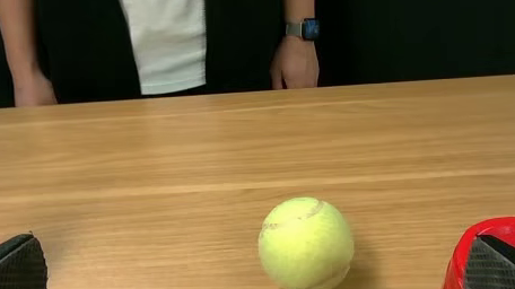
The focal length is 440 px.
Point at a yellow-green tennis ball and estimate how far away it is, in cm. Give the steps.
Position in the image: (305, 245)
Edge pixels: (259, 231), (351, 261)
Size in the image = √((351 - 259)² + (261 - 231)²) = 97 px
Physical size ≈ 6.4 cm
Distance from the camera = focal length · physical size / size in the image = 440 · 6.4 / 97 = 29.0 cm
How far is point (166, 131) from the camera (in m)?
0.553
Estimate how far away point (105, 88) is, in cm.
71.2
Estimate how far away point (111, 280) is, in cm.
33.4
